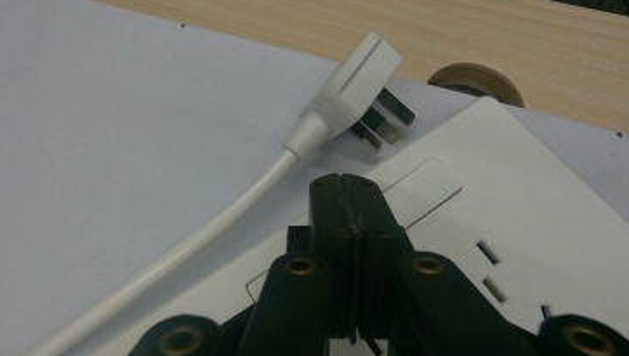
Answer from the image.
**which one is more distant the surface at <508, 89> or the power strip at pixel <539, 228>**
The surface at <508, 89>.

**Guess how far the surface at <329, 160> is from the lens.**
0.152 m.

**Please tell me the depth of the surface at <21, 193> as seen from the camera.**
0.149 m.

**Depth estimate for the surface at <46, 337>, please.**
0.127 m.

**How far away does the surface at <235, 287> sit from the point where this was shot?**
0.109 m.

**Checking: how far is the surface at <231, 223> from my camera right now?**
0.124 m.

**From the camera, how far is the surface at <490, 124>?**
0.130 m.

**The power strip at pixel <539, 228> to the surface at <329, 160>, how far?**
0.076 m.

